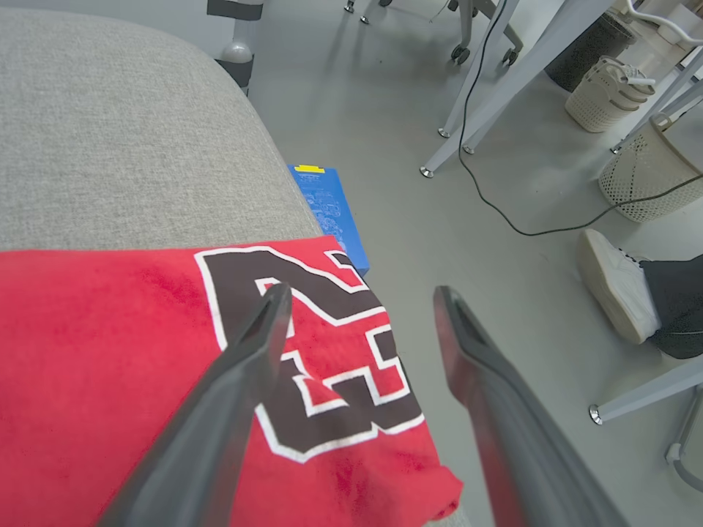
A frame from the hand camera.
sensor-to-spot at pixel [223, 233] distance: 21 centimetres.
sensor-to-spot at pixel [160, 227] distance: 19 centimetres.
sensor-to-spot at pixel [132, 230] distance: 18 centimetres.
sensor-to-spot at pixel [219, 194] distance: 23 centimetres.
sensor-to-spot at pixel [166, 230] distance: 19 centimetres.
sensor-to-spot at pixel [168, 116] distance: 25 centimetres.
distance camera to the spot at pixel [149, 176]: 21 centimetres.
